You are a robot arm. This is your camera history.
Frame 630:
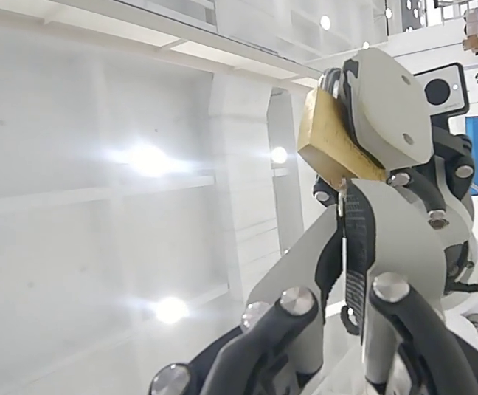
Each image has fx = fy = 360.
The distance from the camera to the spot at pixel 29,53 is 13.9 feet.
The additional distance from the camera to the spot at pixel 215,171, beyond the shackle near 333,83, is 17.4 feet.
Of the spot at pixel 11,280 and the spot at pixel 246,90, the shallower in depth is the spot at pixel 11,280.
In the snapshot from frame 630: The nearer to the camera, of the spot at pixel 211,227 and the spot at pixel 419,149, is the spot at pixel 419,149.
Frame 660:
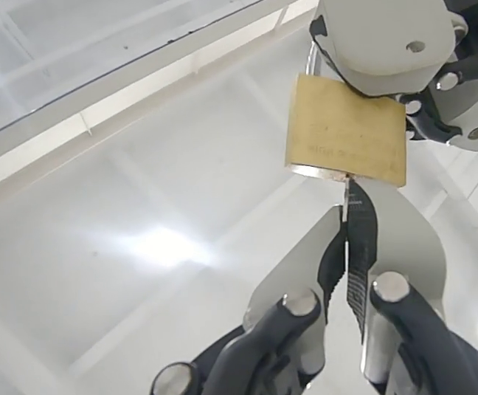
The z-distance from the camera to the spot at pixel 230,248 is 15.2 feet.
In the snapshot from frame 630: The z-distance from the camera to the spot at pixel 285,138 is 19.5 feet.
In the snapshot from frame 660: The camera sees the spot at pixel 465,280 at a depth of 16.2 feet.
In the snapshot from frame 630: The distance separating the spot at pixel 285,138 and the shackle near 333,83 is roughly 19.4 feet.
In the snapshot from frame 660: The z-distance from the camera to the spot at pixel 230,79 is 16.4 feet.
